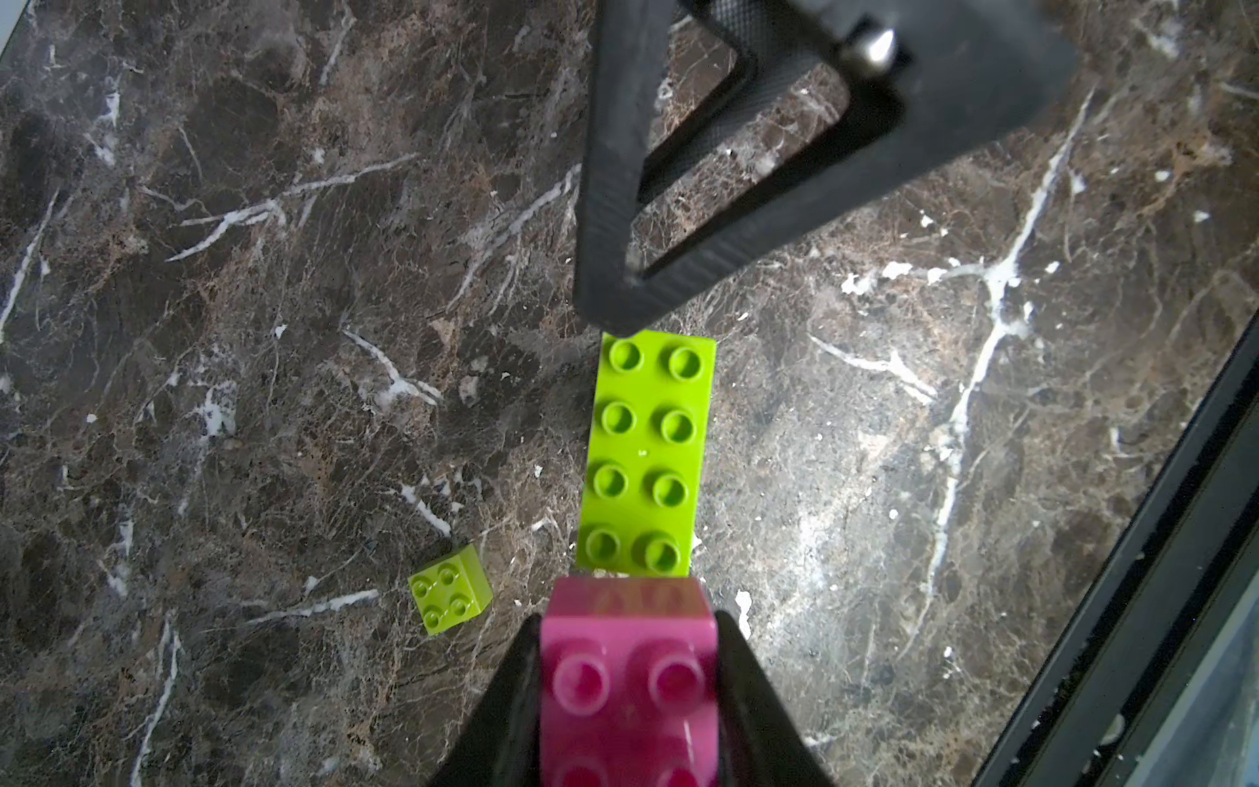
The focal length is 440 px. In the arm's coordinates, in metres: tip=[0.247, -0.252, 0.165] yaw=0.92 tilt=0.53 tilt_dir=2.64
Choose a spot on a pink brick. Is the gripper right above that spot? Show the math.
Pink brick: at (627, 632)
Where the gripper would land: (619, 631)
Error right in the picture ≈ 0.003 m
Error up in the picture ≈ 0.011 m
Picture right, in the arm's axes = (cos(yaw), sin(yaw)) = (cos(0.92), sin(0.92)) = (0.606, 0.796)
Picture up, in the arm's axes = (-sin(yaw), cos(yaw)) = (-0.796, 0.606)
Move = error right × picture right + error up × picture up = 0.003 × (0.606, 0.796) + 0.011 × (-0.796, 0.606) = (-0.007, 0.009) m
Goal = tip + move = (0.247, -0.252) + (-0.007, 0.009) = (0.240, -0.243) m
Length of the move = √((-0.007)² + 0.009²) = 0.011 m
Lined up (within 0.02 m)? 0.011 < 0.02, so yes
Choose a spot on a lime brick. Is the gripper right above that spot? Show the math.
Lime brick: at (653, 389)
Where the gripper would land: (619, 631)
Error right in the picture ≈ 0.007 m
Error up in the picture ≈ 0.050 m
Picture right, in the arm's axes = (cos(yaw), sin(yaw)) = (cos(0.92), sin(0.92)) = (0.606, 0.796)
Picture up, in the arm's axes = (-sin(yaw), cos(yaw)) = (-0.796, 0.606)
Move = error right × picture right + error up × picture up = 0.007 × (0.606, 0.796) + 0.050 × (-0.796, 0.606) = (-0.036, 0.036) m
Goal = tip + move = (0.247, -0.252) + (-0.036, 0.036) = (0.211, -0.216) m
Length of the move = √((-0.036)² + 0.036²) = 0.051 m
Lined up (within 0.02 m)? 0.051 ≥ 0.02, so no
